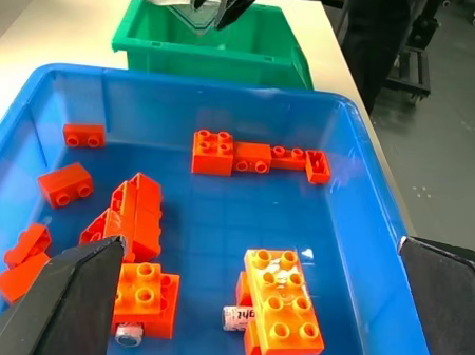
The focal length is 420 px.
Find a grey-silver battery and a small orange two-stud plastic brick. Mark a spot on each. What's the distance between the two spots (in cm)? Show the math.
Grey-silver battery: pixel (235, 315), depth ≈ 22.3 cm
Small orange two-stud plastic brick: pixel (64, 185), depth ≈ 26.5 cm
Difference in the image plane ≈ 13.1 cm
Depth difference = 26.5 - 22.3 = 4.2 cm
Total distance = √(difference in the image plane² + depth difference²) = √(13.1² + 4.2²) = 13.8 cm
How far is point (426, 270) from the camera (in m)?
0.088
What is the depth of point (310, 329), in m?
0.202
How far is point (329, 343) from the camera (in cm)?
23.2
